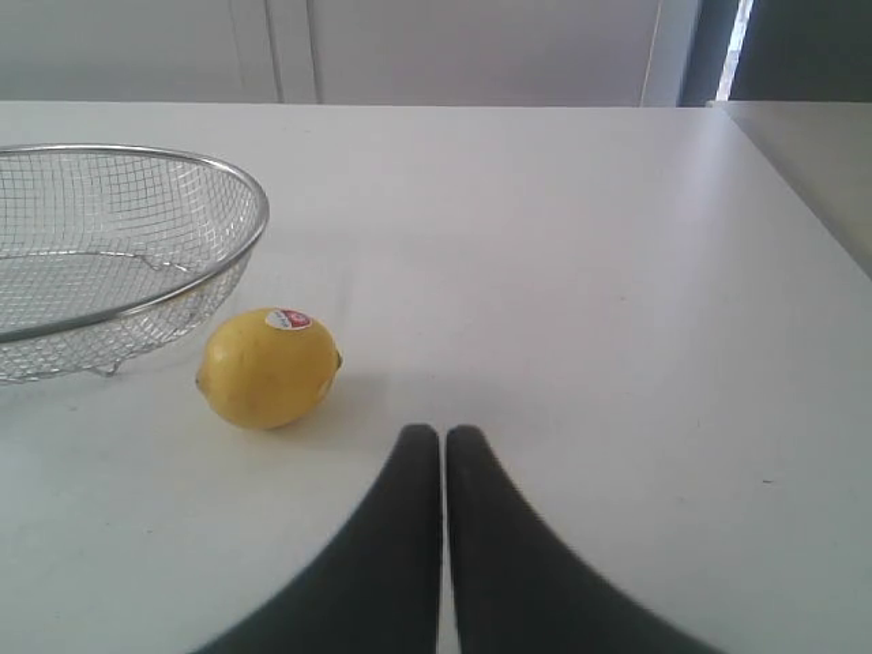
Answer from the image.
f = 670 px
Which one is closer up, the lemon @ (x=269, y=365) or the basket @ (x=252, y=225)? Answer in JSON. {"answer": "lemon"}
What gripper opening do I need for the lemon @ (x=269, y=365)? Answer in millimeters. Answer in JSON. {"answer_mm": 63}
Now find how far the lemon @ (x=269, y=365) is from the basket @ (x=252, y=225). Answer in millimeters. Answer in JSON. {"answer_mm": 107}
